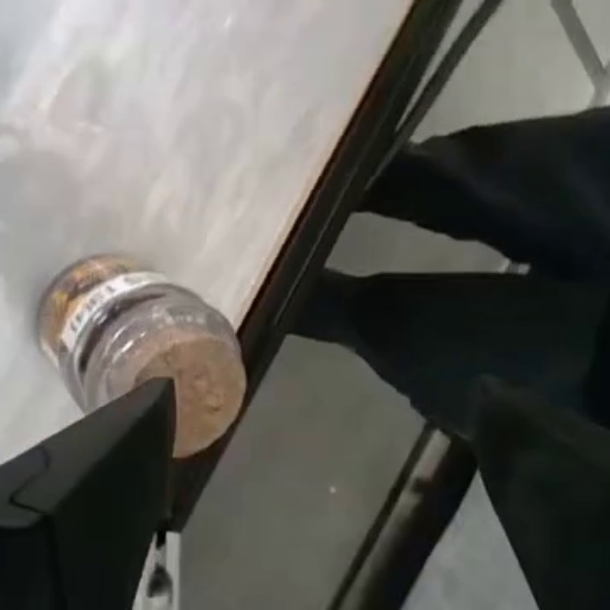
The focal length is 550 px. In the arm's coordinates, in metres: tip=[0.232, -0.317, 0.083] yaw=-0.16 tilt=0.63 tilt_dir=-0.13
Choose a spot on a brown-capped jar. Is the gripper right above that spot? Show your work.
Brown-capped jar: at (131, 331)
Spot straight below the gripper: (141, 293)
Error right in the image ≈ -0.021 m
Error up in the image ≈ 0.005 m (measured parallel to the ground, though from here the point appears below the landing spot)
Image right, in the arm's axes = (cos(yaw), sin(yaw)) = (cos(-0.16), sin(-0.16)) = (0.987, -0.159)
Image up, in the arm's axes = (-sin(yaw), cos(yaw)) = (0.159, 0.987)
Move = error right × image right + error up × image up = -0.021 × (0.987, -0.159) + 0.005 × (0.159, 0.987) = (-0.020, 0.008) m
Target = tip + move = (0.232, -0.317) + (-0.020, 0.008) = (0.212, -0.309) m
Distance to move = √((-0.020)² + 0.008²) = 0.022 m
Lined up (within 0.02 m)? 0.022 ≥ 0.02, so no
